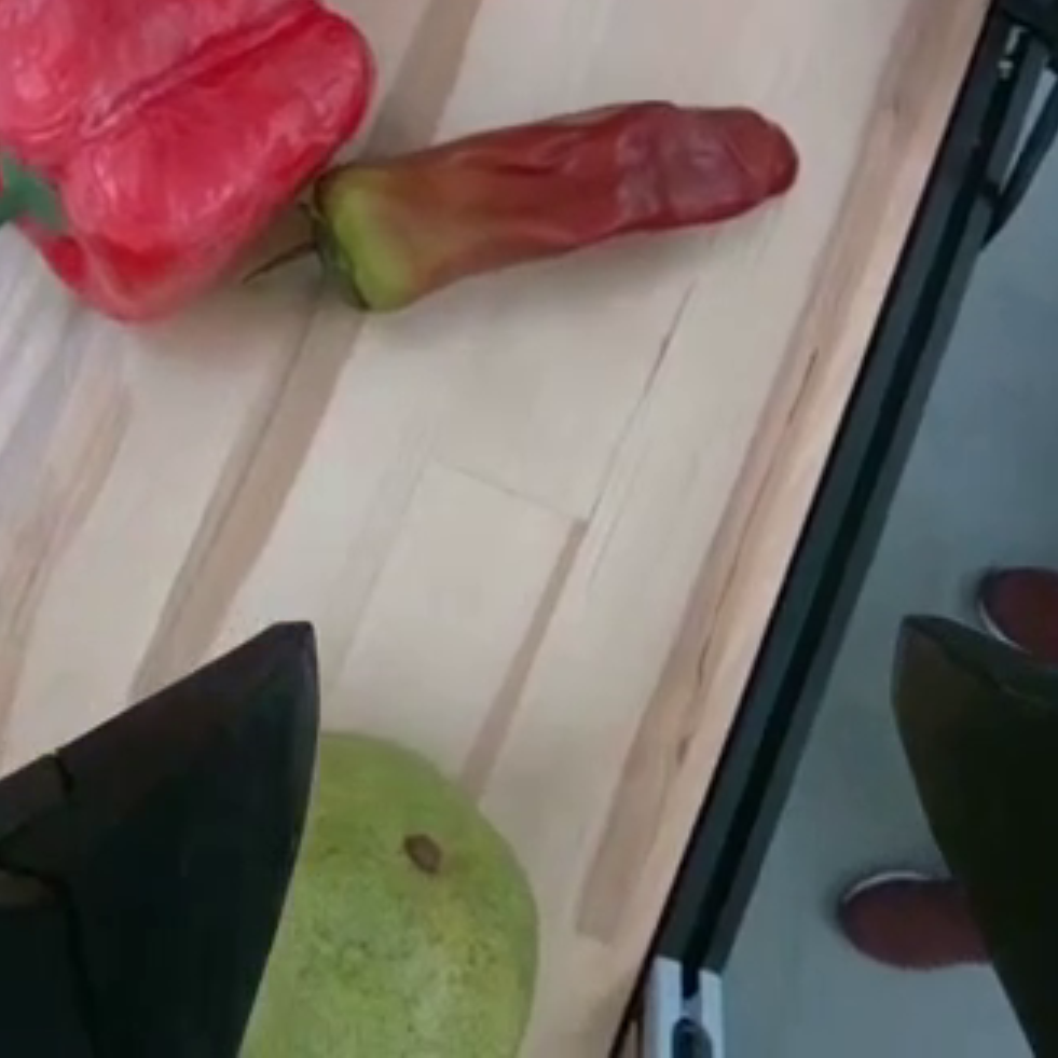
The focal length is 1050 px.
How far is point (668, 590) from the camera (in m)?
0.275
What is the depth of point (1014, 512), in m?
1.236
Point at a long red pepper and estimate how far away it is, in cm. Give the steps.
Location: (551, 186)
Edges: (536, 122), (567, 251)
Size in pixels = sqrt((567 - 536)^2 + (251 - 122)^2) = 133 px
Real size: about 3.1 cm
Distance = focal length * real size / size in pixels = 1050 * 3.1 / 133 = 24.5 cm
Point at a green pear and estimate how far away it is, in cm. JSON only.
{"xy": [399, 914], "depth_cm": 19.3}
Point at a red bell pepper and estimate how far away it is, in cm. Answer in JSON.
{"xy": [143, 105], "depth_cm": 19.6}
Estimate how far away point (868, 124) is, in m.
0.290
